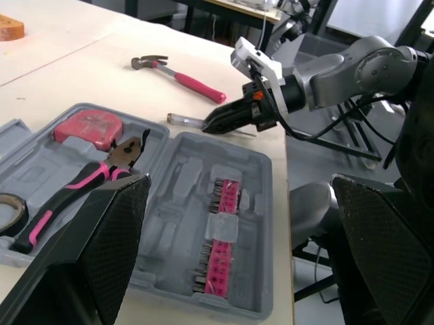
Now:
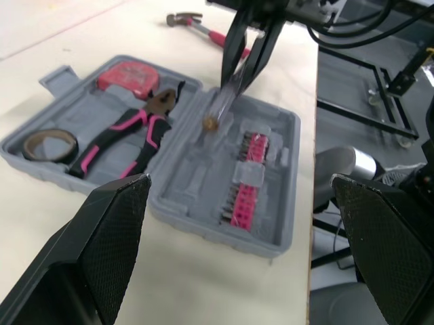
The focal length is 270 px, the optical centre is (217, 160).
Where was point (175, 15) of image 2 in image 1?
[140, 58]
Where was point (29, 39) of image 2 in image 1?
out of view
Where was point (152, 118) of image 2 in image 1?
[115, 171]
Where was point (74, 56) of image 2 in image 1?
[28, 105]
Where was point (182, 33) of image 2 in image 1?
[148, 76]
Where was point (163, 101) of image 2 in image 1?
[127, 151]
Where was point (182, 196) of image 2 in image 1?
[150, 262]
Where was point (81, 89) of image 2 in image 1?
[34, 144]
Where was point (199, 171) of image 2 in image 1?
[167, 229]
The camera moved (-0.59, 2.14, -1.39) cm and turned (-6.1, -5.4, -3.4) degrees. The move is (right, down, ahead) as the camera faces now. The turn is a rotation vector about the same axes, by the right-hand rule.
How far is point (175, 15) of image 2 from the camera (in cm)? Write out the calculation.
Match in image 1: (140, 58)
Lens distortion: small
Without the rotation = (140, 58) rotated by (6.1, 5.4, 3.4) degrees = (171, 22)
Shift in y = 22 - 15 = 7 px, too small to triangulate
Depth by eye ≈ 47.5 cm
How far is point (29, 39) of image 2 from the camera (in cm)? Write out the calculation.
Match in image 1: out of view, so can't triangulate
Depth by eye ≈ 35.4 cm
